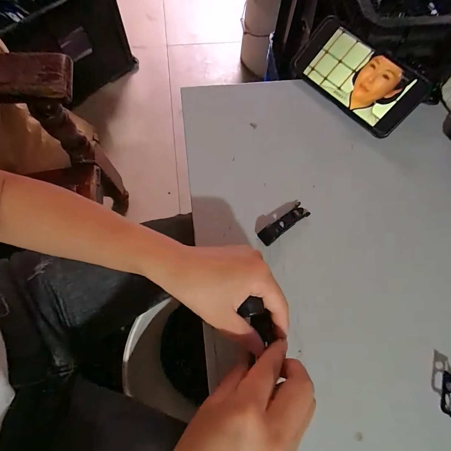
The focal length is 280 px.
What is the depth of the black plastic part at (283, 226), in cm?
31.6
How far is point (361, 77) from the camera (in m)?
0.357
